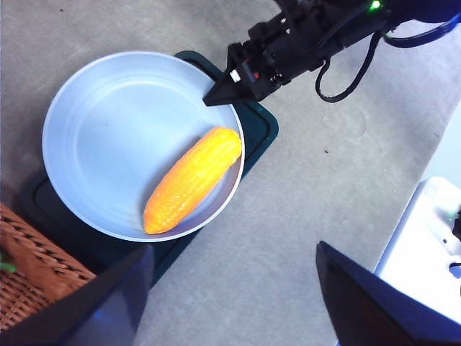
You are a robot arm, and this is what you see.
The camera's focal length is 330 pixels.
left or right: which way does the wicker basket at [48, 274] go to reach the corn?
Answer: right
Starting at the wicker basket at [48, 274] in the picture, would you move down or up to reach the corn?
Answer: up
